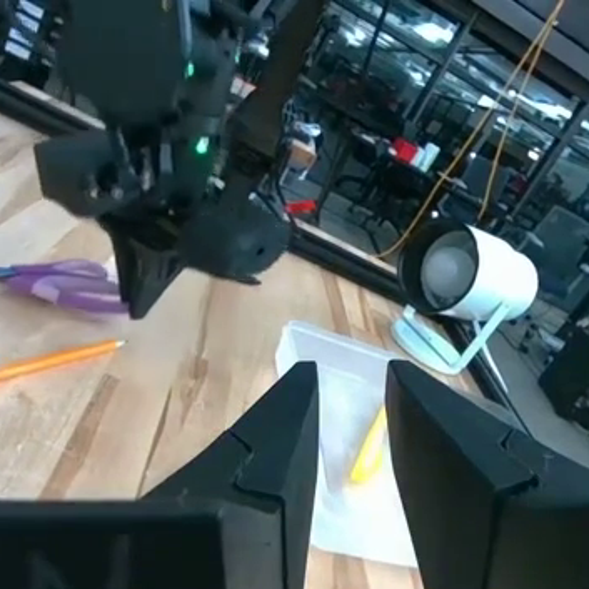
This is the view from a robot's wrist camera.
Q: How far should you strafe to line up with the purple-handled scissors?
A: 19.3 centimetres left
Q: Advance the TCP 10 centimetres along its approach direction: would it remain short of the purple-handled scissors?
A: yes
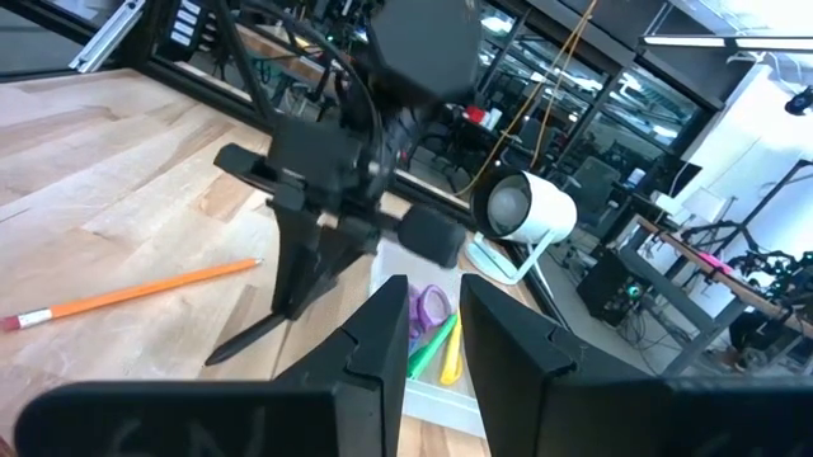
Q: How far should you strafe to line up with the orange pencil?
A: 22.7 centimetres left
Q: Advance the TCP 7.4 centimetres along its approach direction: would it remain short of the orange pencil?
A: yes
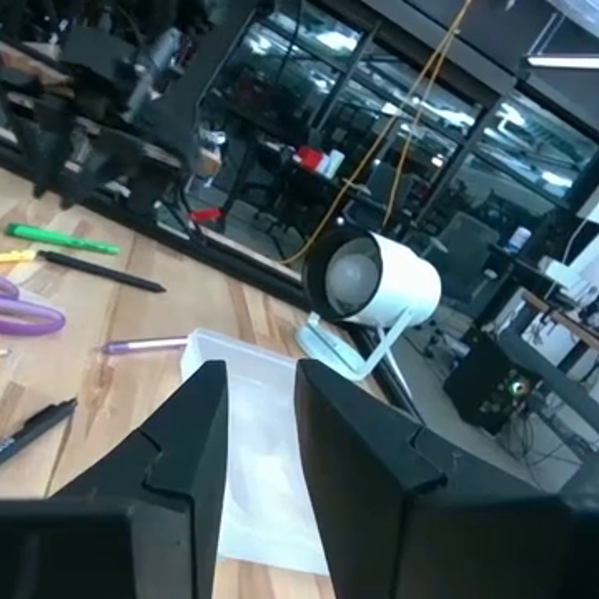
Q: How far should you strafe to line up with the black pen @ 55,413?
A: 11.7 centimetres left
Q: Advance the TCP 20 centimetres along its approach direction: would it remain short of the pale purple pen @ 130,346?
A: yes
